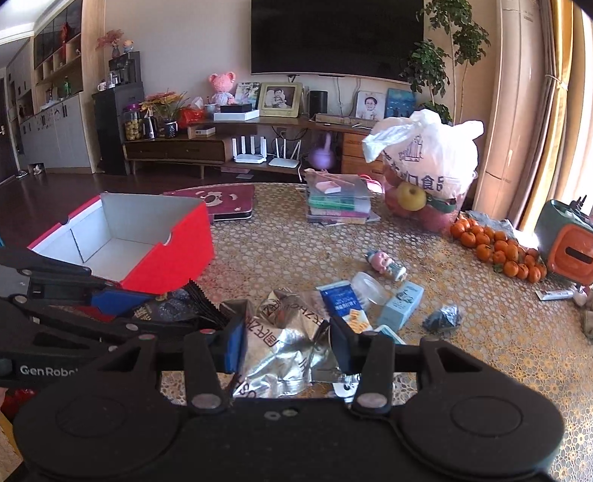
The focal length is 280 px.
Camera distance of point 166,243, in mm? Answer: 346 millimeters
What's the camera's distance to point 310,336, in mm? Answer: 125 millimeters
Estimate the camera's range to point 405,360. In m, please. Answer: 0.083 meters
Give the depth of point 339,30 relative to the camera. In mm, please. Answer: 1476 millimeters
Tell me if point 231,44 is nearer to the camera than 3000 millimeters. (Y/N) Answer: Y
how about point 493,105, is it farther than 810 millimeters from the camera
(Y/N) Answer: Y
